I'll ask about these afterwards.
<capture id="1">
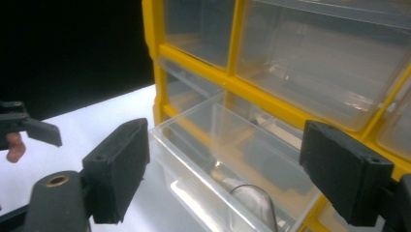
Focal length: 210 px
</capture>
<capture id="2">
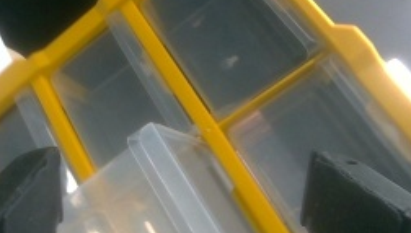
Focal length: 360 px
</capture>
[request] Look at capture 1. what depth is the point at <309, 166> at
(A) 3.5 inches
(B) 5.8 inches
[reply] A
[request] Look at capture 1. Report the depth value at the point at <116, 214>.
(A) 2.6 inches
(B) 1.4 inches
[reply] A
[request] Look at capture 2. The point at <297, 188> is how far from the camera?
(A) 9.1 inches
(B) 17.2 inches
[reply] A
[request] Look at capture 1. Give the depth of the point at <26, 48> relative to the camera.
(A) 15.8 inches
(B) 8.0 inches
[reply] A
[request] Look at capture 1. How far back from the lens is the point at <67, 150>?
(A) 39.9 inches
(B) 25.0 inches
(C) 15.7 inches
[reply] C
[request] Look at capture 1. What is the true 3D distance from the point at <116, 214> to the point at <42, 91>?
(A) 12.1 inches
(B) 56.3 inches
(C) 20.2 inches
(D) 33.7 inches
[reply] C
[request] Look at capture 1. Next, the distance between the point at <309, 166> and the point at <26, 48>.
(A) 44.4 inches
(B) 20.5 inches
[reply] B
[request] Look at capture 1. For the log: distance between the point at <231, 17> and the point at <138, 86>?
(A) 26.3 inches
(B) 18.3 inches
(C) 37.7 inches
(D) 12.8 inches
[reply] B
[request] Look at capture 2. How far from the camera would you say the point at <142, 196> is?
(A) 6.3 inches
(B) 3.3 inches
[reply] A
